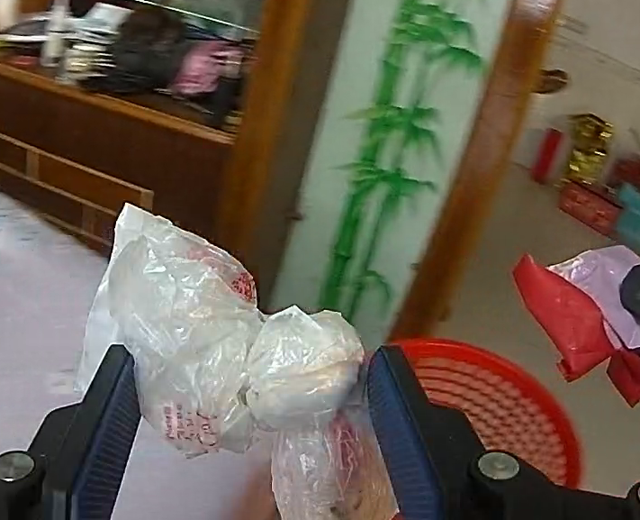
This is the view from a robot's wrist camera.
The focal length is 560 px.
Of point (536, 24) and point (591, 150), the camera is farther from point (591, 150).
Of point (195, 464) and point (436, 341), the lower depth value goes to point (195, 464).
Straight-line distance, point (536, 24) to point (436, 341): 31.2 cm.
